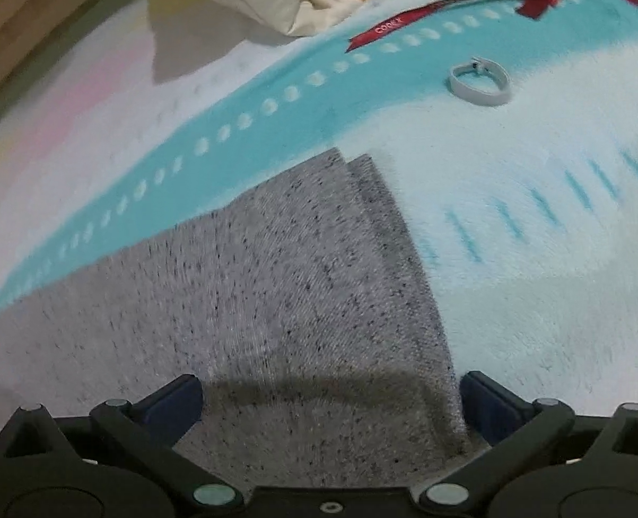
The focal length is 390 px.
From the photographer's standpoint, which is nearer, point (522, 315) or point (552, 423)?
point (552, 423)

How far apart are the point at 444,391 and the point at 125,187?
0.23 m

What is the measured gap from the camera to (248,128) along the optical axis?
212 mm

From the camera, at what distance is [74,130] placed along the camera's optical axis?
0.37 metres

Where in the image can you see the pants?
(319,279)

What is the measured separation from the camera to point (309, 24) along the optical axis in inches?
9.55

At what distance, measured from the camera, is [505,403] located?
94 millimetres

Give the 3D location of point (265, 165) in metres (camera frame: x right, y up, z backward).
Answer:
(-0.026, 0.046, -0.190)

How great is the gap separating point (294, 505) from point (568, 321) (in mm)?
125

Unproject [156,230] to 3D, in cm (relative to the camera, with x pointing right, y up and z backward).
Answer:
(-8.8, 1.7, -20.3)

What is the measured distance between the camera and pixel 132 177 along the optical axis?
24.3 centimetres

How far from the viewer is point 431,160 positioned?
6.53 inches

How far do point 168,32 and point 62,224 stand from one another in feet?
0.89

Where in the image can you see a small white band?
(479, 81)

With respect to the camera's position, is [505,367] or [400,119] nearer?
[505,367]

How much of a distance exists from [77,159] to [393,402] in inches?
13.79

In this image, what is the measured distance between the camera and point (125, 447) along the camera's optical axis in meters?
0.07

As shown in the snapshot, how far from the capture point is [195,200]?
0.658 feet
